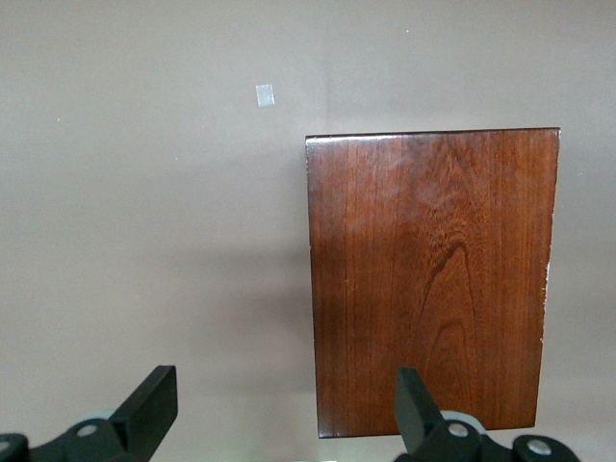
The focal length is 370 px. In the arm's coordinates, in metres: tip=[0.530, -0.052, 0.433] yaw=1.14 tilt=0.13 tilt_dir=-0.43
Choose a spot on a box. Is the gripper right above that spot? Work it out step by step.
Box: pixel (433, 279)
Going straight down, the gripper lands at: (304, 215)
Gap right in the picture ≈ 0.140 m
Gap up in the picture ≈ -0.037 m
Picture right, in the arm's axes = (cos(yaw), sin(yaw)) = (cos(1.14), sin(1.14)) = (0.418, 0.909)
Picture up, in the arm's axes = (-sin(yaw), cos(yaw)) = (-0.909, 0.418)
Move = gap right × picture right + gap up × picture up = 0.140 × (0.418, 0.909) + (-0.037) × (-0.909, 0.418) = (0.092, 0.112) m
Target = tip + move = (0.530, -0.052) + (0.092, 0.112) = (0.622, 0.060) m
Distance to move = √(0.092² + 0.112²) = 0.145 m
Lined up (within 0.02 m)? 0.145 ≥ 0.02, so no
